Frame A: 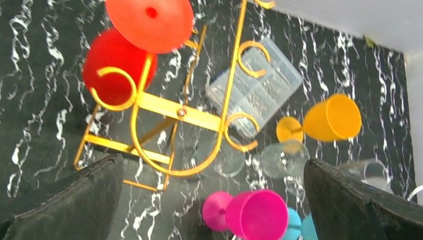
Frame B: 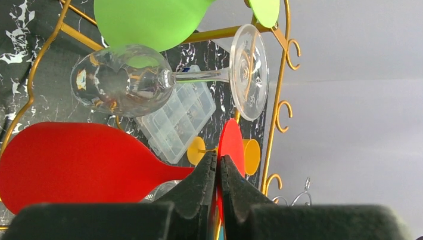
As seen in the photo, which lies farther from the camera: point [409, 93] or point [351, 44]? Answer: Point [409, 93], I'd say.
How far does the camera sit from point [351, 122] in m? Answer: That's 0.883 metres.
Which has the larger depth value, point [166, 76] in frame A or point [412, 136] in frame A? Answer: That's point [412, 136] in frame A.
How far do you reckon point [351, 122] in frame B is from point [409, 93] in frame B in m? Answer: Just about 0.192 metres.
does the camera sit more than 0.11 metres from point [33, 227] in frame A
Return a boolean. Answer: false
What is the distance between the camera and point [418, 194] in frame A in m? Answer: Around 0.826 metres.
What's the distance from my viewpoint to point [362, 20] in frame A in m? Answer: Around 0.801 metres.
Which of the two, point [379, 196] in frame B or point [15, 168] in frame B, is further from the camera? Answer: Point [379, 196] in frame B is farther.
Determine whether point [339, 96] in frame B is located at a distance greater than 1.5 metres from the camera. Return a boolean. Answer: false
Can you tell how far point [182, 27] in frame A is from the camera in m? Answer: Around 0.269 metres.
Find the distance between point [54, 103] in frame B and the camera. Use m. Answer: 0.403 metres.
